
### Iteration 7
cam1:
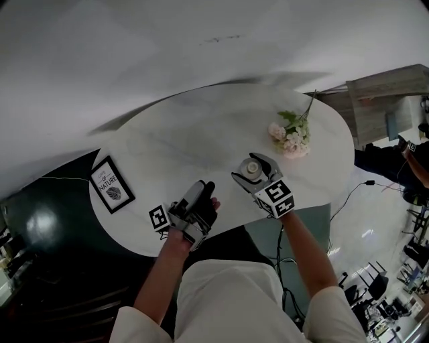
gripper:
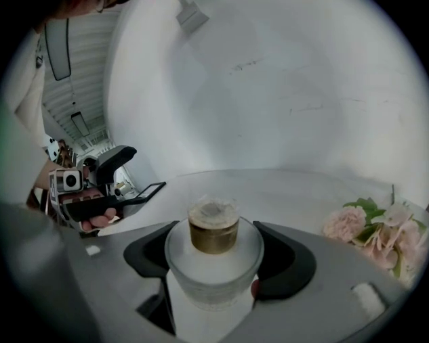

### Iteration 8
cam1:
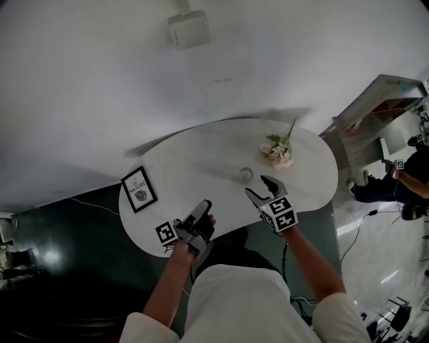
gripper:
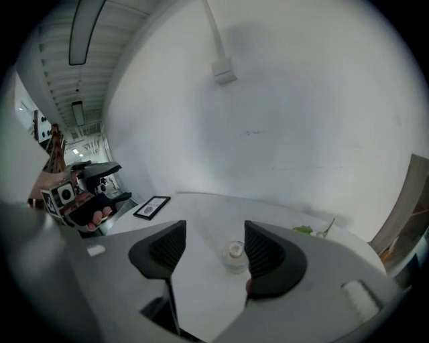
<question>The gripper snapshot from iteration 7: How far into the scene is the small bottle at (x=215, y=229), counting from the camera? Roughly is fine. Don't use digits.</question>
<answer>three inches</answer>
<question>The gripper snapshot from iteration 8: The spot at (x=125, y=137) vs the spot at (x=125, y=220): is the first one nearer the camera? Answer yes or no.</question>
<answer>no</answer>
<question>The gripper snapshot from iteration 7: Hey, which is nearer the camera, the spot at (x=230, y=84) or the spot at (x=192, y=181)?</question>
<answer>the spot at (x=230, y=84)</answer>
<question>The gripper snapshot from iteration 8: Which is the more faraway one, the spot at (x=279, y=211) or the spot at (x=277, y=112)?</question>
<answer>the spot at (x=279, y=211)</answer>
